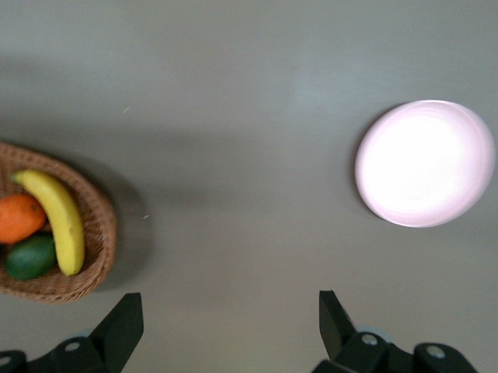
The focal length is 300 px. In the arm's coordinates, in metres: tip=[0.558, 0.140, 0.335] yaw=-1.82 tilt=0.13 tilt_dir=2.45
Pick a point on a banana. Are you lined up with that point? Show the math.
Banana: at (59, 206)
Where the gripper would land: (253, 176)
Gap right in the image ≈ -0.297 m
Gap up in the image ≈ -0.034 m
Image right, in the arm's axes = (cos(yaw), sin(yaw)) = (cos(-1.82), sin(-1.82)) = (-0.247, -0.969)
Image up, in the arm's axes = (-sin(yaw), cos(yaw)) = (0.969, -0.247)
Move = gap right × image right + gap up × image up = -0.297 × (-0.247, -0.969) + (-0.034) × (0.969, -0.247) = (0.040, 0.296) m
New position = tip + move = (0.558, 0.140) + (0.040, 0.296) = (0.598, 0.436) m
Length of the move = √(0.040² + 0.296²) = 0.299 m
Lined up (within 0.02 m)? 0.299 ≥ 0.02, so no
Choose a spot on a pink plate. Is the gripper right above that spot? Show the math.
Pink plate: at (426, 155)
Where the gripper would land: (253, 176)
Gap right in the image ≈ 0.272 m
Gap up in the image ≈ 0.032 m
Image right, in the arm's axes = (cos(yaw), sin(yaw)) = (cos(-1.82), sin(-1.82)) = (-0.247, -0.969)
Image up, in the arm's axes = (-sin(yaw), cos(yaw)) = (0.969, -0.247)
Move = gap right × image right + gap up × image up = 0.272 × (-0.247, -0.969) + 0.032 × (0.969, -0.247) = (-0.036, -0.271) m
New position = tip + move = (0.558, 0.140) + (-0.036, -0.271) = (0.522, -0.131) m
Length of the move = √((-0.036)² + (-0.271)²) = 0.273 m
Lined up (within 0.02 m)? 0.273 ≥ 0.02, so no
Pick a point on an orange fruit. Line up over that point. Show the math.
Orange fruit: at (23, 217)
Where the gripper would land: (253, 176)
Gap right in the image ≈ -0.346 m
Gap up in the image ≈ -0.047 m
Image right, in the arm's axes = (cos(yaw), sin(yaw)) = (cos(-1.82), sin(-1.82)) = (-0.247, -0.969)
Image up, in the arm's axes = (-sin(yaw), cos(yaw)) = (0.969, -0.247)
Move = gap right × image right + gap up × image up = -0.346 × (-0.247, -0.969) + (-0.047) × (0.969, -0.247) = (0.040, 0.347) m
New position = tip + move = (0.558, 0.140) + (0.040, 0.347) = (0.598, 0.487) m
Length of the move = √(0.040² + 0.347²) = 0.349 m
Lined up before the move (within 0.02 m)? 0.349 ≥ 0.02, so no
